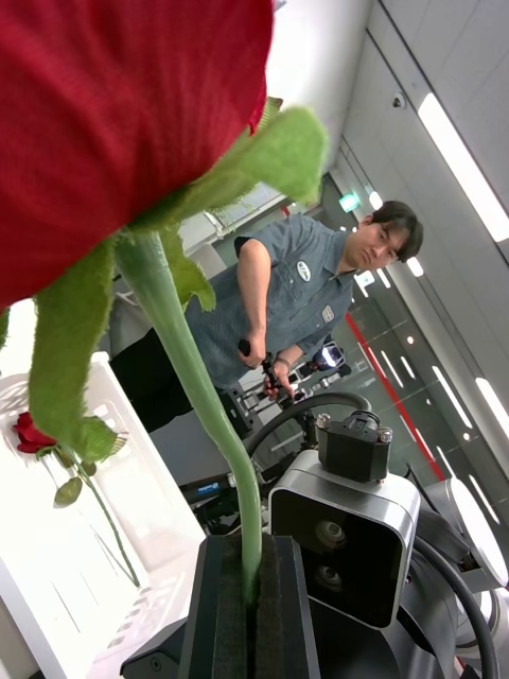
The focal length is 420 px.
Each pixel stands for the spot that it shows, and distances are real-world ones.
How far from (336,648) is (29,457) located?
1.732 ft

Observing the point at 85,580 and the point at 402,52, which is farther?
the point at 402,52

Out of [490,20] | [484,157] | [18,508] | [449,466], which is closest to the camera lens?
[18,508]

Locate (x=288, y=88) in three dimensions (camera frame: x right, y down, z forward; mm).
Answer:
(285, -1961, 3216)

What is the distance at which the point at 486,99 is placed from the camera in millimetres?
2576

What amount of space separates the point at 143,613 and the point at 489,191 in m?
3.36

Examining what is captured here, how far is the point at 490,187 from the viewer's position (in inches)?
115.28

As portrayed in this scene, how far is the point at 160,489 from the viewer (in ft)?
2.16

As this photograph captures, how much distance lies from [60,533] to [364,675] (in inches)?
19.96

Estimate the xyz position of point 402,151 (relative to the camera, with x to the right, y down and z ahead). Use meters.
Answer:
(1.356, -1.708, 3.734)

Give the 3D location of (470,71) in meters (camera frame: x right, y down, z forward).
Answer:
(1.361, -1.678, 2.569)

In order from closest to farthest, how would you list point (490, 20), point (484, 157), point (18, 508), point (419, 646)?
point (419, 646)
point (18, 508)
point (490, 20)
point (484, 157)

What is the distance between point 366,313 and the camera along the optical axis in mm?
5151

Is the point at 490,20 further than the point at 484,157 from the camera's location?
No

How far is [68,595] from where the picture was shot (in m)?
0.49

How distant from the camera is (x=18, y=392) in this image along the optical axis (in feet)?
1.69

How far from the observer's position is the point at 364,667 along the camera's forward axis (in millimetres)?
143

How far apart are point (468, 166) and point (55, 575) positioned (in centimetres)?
345.3

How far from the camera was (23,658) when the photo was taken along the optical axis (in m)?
0.42

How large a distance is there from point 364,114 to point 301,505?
15.024ft

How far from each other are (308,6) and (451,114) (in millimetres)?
1210

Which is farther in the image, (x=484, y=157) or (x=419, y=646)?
(x=484, y=157)

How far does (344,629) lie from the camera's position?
0.490 ft
